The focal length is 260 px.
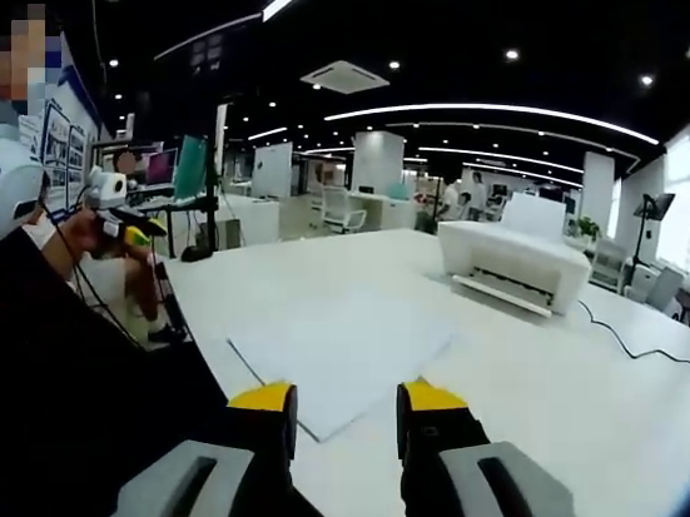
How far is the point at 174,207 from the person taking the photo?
2.594ft

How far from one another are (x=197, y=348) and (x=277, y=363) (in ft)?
0.422

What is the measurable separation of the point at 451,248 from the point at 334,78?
11.195 ft

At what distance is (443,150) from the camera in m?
5.156

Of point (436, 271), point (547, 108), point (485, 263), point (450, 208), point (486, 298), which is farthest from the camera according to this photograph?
point (450, 208)

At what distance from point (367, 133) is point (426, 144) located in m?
1.354

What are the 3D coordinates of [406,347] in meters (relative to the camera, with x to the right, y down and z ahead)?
(0.091, 0.132, 0.370)

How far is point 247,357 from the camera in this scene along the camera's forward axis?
0.313 m

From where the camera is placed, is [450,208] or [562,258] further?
[450,208]

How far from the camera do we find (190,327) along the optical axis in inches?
14.09

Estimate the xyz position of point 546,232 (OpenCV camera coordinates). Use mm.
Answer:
(649, -90, 666)

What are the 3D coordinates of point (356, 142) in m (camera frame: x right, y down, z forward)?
(0.235, -2.476, 5.221)

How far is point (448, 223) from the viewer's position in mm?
655

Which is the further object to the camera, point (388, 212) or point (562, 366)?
point (388, 212)

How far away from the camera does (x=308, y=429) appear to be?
0.216 meters

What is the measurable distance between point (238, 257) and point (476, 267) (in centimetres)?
67.0

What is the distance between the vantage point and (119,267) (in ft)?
3.361

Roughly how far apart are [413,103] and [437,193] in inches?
70.19

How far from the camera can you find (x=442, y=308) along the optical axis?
1.653ft

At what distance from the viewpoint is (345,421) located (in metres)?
0.231

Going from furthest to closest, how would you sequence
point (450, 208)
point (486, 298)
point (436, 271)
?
point (450, 208) → point (436, 271) → point (486, 298)

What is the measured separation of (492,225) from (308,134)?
204.51 inches

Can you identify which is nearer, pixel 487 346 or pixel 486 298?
pixel 487 346
